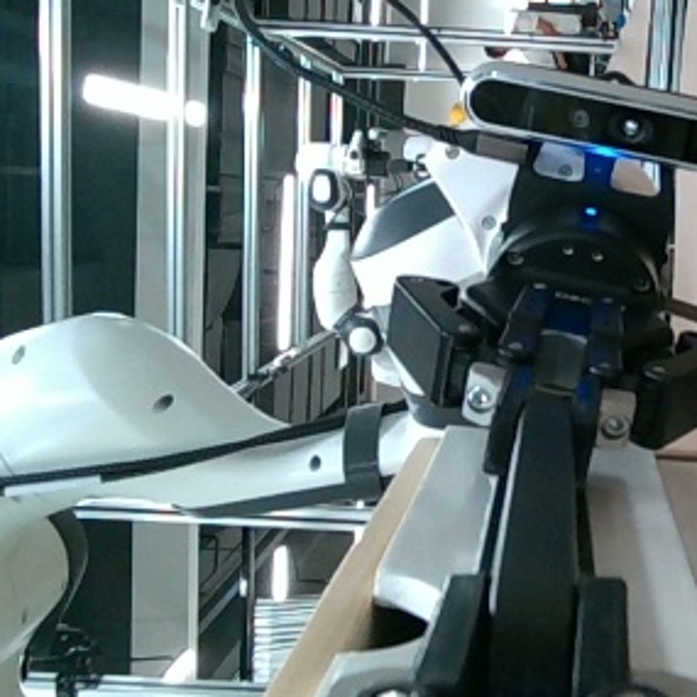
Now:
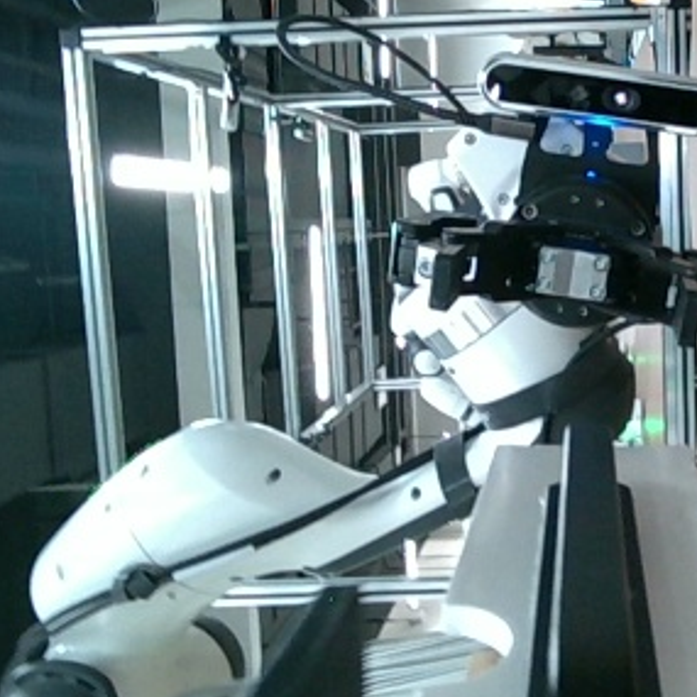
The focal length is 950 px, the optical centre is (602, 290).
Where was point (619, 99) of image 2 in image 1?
moved
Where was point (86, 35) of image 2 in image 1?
out of view
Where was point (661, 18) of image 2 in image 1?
out of view
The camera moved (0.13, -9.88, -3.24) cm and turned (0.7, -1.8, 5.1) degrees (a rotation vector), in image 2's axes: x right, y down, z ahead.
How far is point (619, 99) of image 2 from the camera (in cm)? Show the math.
In image 1: it moved, so can't triangulate
Depth: about 42.6 cm
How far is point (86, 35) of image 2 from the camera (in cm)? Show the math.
In image 1: out of view, so can't triangulate
Depth: about 196.7 cm
